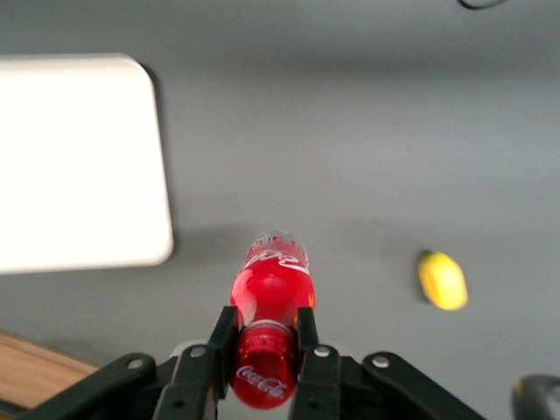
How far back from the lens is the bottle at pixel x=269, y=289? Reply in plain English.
The camera is 6.6 inches from the bottle at pixel x=269, y=289.

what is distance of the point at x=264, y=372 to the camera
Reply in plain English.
Somewhere near 4.8 inches.

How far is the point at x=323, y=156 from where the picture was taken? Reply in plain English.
The point at x=323, y=156 sits about 17.8 inches away.

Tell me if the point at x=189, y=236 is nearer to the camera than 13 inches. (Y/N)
N

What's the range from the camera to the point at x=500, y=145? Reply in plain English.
I'd say 18.3 inches.

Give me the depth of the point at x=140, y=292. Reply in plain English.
About 19.0 inches from the camera.

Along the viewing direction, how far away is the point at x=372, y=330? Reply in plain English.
Roughly 20.5 inches from the viewpoint.

